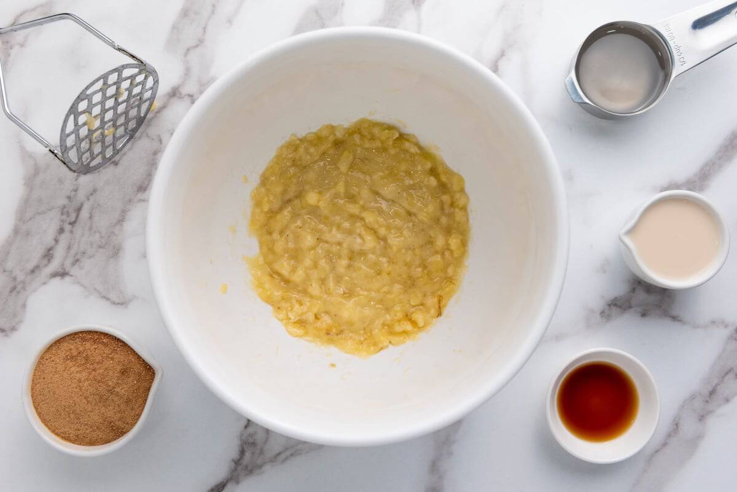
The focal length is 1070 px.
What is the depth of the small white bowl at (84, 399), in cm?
69.5
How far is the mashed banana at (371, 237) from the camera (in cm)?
70.2
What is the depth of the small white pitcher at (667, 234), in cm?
69.9
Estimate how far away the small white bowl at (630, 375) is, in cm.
71.1
